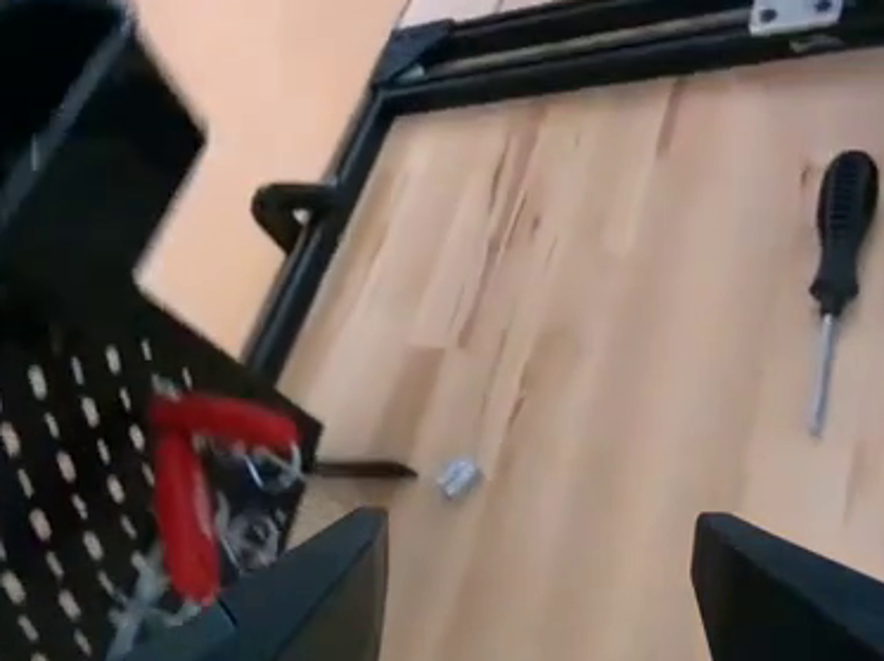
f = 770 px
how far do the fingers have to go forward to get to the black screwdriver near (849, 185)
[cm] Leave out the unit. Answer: 29.8
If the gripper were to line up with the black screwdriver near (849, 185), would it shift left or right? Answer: right
